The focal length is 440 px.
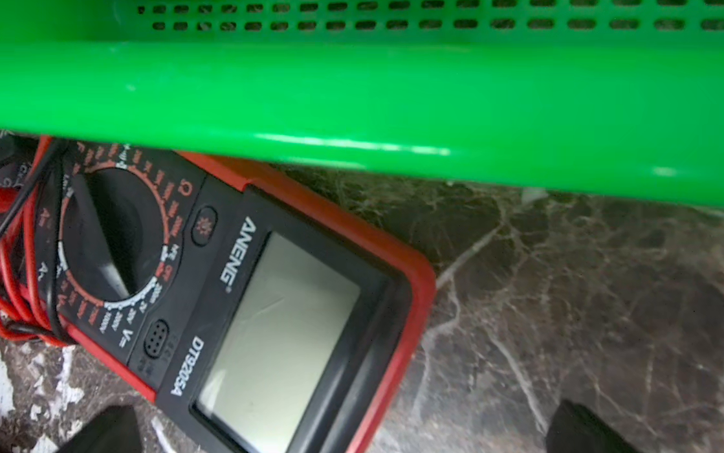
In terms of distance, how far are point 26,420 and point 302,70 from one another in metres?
0.243

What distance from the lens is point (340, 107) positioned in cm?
6.1

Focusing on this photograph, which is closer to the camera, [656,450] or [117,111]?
[117,111]

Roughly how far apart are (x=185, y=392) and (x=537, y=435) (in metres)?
0.116

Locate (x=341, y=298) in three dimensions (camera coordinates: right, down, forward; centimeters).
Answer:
(-0.7, 1.9, 13.2)

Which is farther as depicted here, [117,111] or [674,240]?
[674,240]

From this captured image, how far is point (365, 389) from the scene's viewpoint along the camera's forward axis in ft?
0.440

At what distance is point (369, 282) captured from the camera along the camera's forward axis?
0.130 m

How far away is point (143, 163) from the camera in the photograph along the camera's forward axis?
5.73 inches

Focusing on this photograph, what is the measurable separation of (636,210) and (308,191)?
0.103 metres

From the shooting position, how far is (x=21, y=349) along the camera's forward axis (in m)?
0.213

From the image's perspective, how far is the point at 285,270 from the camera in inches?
5.36

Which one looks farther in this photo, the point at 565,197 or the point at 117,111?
the point at 565,197

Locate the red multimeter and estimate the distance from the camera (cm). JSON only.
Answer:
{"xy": [196, 305], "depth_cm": 14.4}

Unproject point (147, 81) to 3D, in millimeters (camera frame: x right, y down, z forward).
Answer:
(-36, -23, 69)

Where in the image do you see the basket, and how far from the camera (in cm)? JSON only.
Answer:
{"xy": [398, 116], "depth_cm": 5.9}

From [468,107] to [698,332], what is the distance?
126 millimetres

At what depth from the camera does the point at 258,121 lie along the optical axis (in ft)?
0.211

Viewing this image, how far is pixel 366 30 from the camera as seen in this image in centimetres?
15.5
